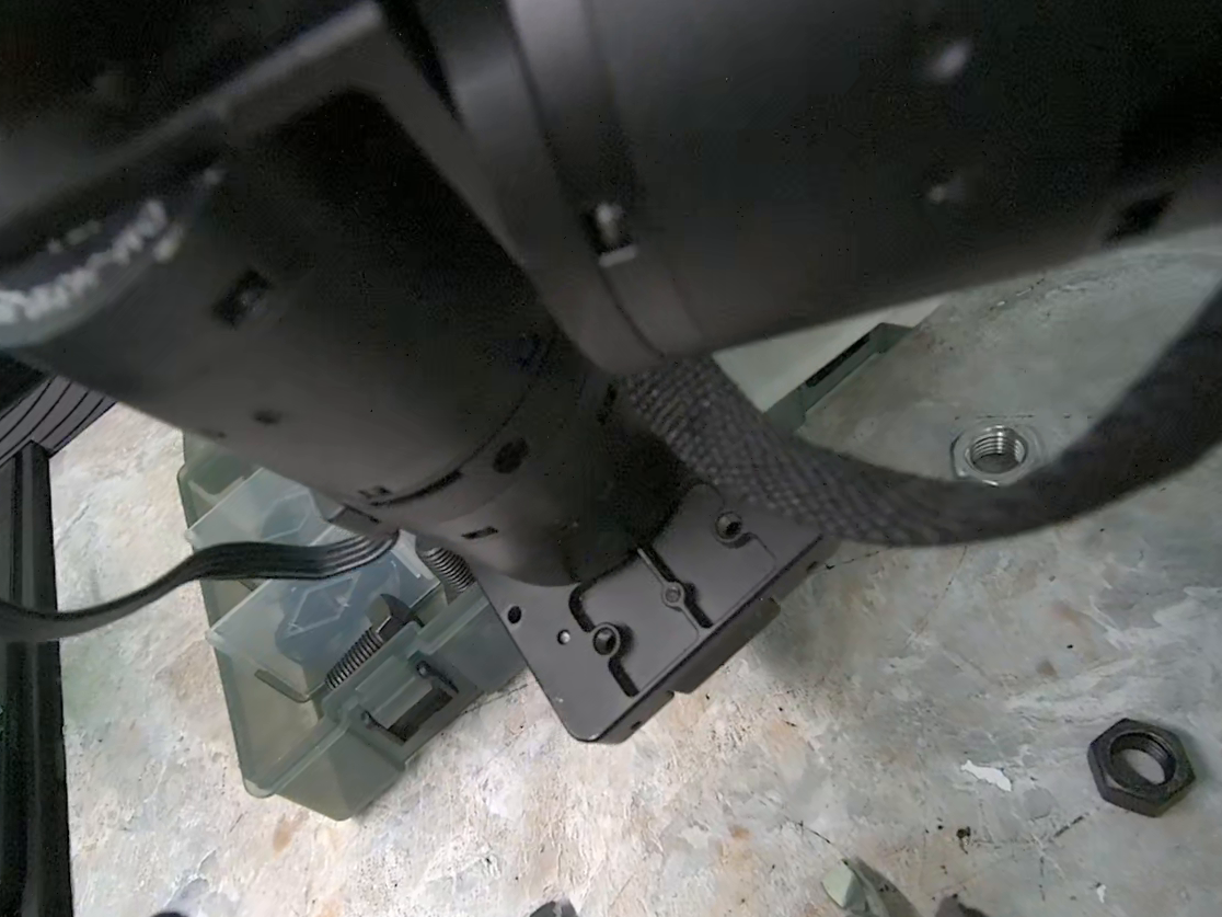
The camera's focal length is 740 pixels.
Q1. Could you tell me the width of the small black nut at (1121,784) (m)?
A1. 0.022m.

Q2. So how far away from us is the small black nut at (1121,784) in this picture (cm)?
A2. 17.3cm.

